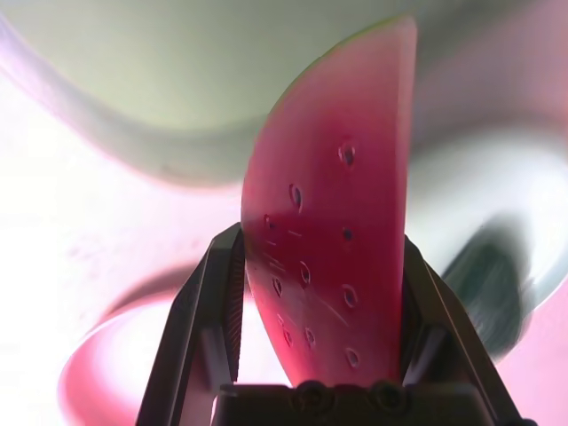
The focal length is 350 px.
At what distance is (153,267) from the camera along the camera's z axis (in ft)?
0.730

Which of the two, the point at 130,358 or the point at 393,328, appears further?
the point at 130,358

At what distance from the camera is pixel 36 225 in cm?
19.8

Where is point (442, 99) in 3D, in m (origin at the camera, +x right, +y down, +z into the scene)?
(0.087, -0.060, 0.185)

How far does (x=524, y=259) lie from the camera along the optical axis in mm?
249

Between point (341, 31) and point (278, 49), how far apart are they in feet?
0.100

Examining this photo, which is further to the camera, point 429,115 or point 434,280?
point 429,115

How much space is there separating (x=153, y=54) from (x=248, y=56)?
44 mm

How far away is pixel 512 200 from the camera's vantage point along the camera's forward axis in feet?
0.722

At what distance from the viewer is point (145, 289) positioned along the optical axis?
0.760 feet

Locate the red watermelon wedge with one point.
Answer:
(333, 203)

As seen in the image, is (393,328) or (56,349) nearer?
(393,328)

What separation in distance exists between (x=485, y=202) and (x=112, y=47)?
225 millimetres

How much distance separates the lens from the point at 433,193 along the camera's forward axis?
21.2cm

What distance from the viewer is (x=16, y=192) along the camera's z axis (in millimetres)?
186

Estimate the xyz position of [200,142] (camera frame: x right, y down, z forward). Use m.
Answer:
(-0.041, -0.037, 0.183)

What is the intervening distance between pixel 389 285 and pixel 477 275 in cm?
20.1

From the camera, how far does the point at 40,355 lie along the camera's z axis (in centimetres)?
25.2
